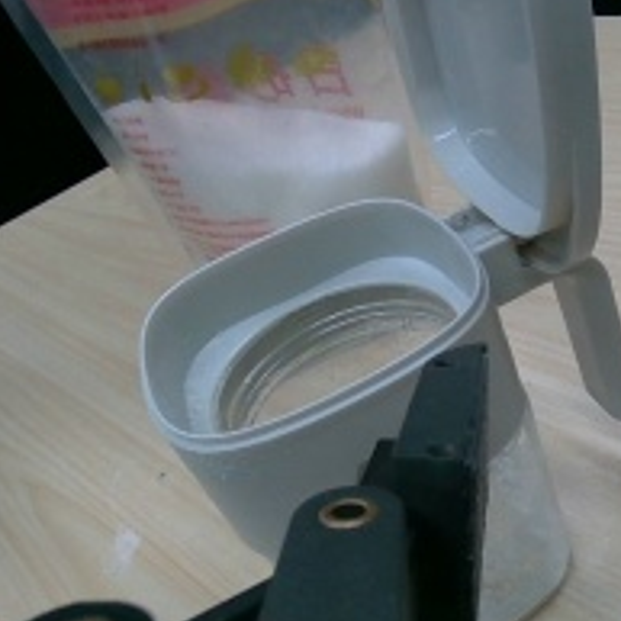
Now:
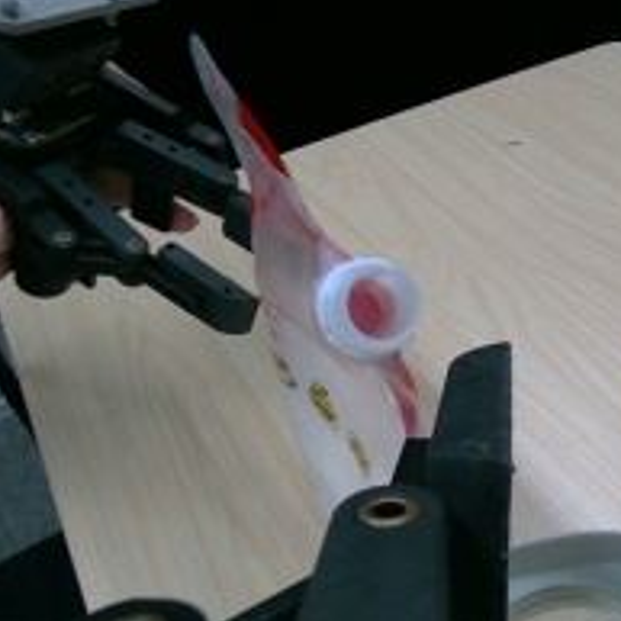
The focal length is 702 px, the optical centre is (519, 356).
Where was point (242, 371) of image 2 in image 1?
[31, 367]
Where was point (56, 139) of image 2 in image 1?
out of view
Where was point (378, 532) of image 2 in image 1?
on the gripper
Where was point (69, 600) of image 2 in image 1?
out of view
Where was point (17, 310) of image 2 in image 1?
out of view
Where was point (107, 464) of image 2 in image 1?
out of view
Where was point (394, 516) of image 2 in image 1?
on the gripper
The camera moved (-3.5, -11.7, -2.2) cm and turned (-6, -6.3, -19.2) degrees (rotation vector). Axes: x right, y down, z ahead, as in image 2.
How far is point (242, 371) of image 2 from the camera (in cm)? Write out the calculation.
In image 1: (31, 367)
Lens distortion: small
Without the rotation = (31, 367) rotated by (6, 6.3, 19.2) degrees = (164, 155)
Shift in y = 155 − 371 = -216 px
Pixels from centre = 155 − 356 = -201 px
Depth = (focal length × move down − pixels from centre × move ahead) ÷ shift = (702 × (-11.7) − (-201) × (-2.2)) ÷ (-216) = (-8213.4 − 442.2) ÷ (-216) = -8655.6 ÷ (-216) = 40.1 cm
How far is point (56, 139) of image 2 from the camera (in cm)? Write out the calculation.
In image 1: out of view, so can't triangulate
Depth by eye ≈ 25.4 cm
